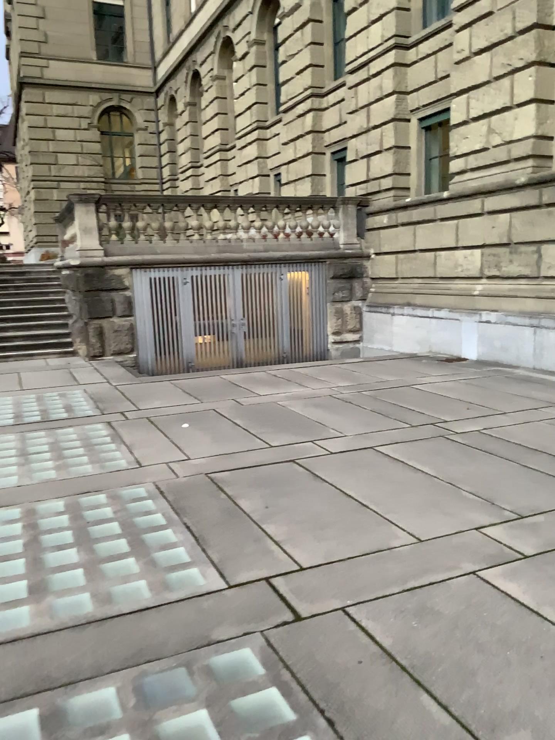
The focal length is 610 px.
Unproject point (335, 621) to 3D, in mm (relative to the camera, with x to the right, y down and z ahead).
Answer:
(254, 1119, 2645)

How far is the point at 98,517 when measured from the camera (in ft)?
12.5

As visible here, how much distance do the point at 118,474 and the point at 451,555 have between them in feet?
8.30

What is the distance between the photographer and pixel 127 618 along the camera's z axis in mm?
2719

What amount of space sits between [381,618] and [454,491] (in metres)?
1.64

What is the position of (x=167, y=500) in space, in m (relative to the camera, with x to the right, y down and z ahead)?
(-0.72, 0.92, 4.09)

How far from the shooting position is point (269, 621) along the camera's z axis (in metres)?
2.67

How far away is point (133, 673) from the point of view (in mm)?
2340

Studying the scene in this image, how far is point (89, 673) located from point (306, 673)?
0.83 meters

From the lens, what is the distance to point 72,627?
2652mm

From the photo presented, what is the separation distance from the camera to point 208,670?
2346 millimetres

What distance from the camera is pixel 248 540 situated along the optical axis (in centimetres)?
347

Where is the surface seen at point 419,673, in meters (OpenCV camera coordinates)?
(0.53, 1.16, 2.29)

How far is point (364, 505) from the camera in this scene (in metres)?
3.92

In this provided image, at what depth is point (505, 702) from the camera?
2131mm

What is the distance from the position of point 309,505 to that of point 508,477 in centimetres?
148
